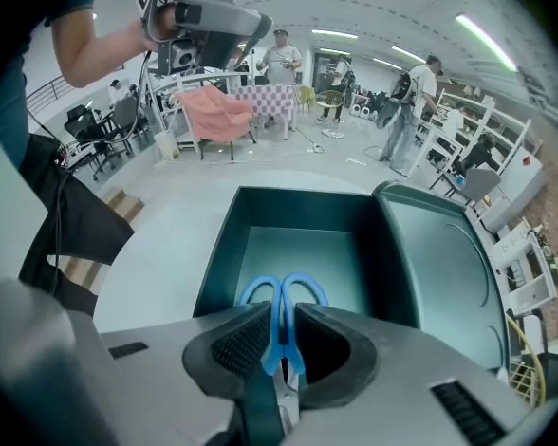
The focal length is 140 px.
the depth at the spot at pixel 359,186? In meters, please. Answer in JSON.
Answer: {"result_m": 1.49}
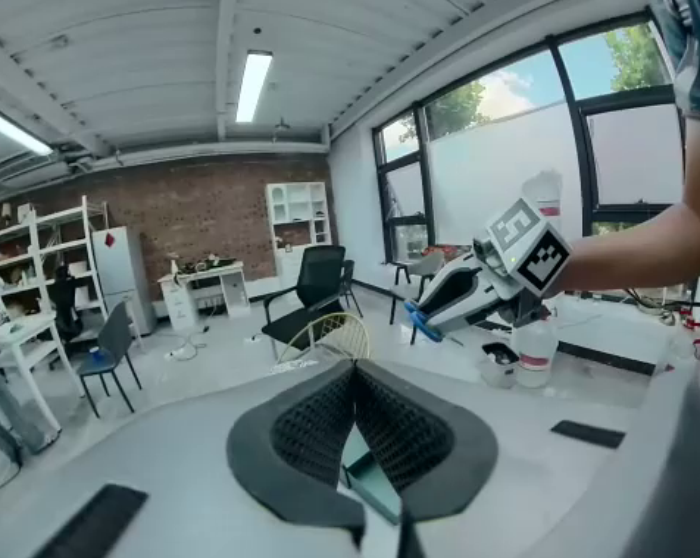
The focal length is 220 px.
the depth at the spot at pixel 165,389? In meters, please. Answer in JSON.
Answer: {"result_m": 1.65}
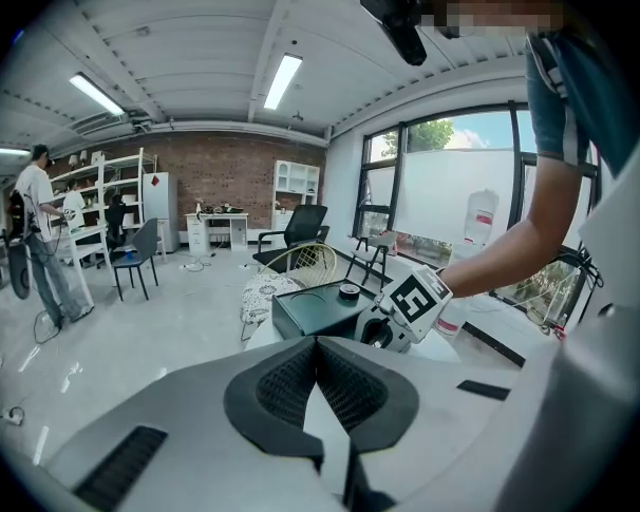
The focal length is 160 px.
the depth at the spot at pixel 230,147? In meters, please. Answer in JSON.
Answer: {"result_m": 3.03}
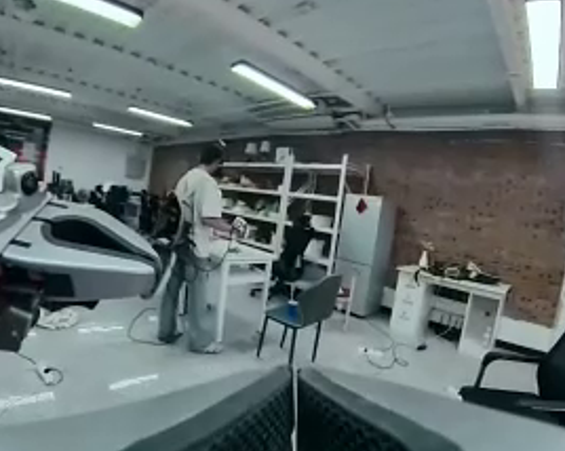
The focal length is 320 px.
the depth at the spot at pixel 460,321? In meters, please. Answer in JSON.
Answer: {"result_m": 3.79}
